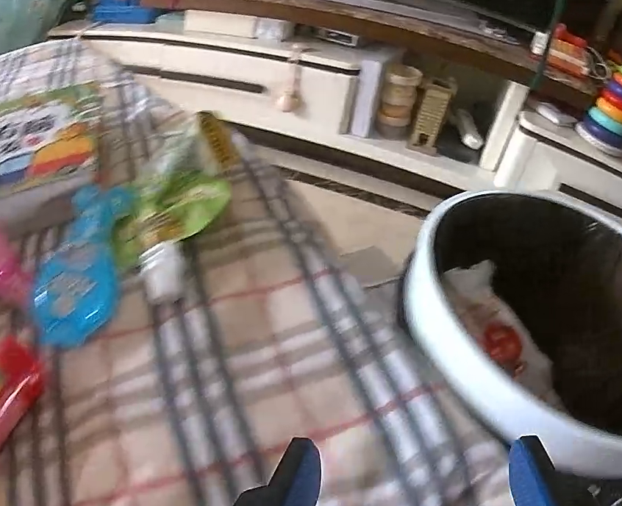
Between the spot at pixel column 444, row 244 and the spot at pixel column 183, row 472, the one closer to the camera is the spot at pixel column 183, row 472.
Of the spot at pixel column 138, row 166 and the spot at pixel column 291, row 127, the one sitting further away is the spot at pixel column 291, row 127.
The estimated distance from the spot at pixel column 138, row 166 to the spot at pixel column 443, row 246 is 20.8 cm.
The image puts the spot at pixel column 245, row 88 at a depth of 119.1 cm.
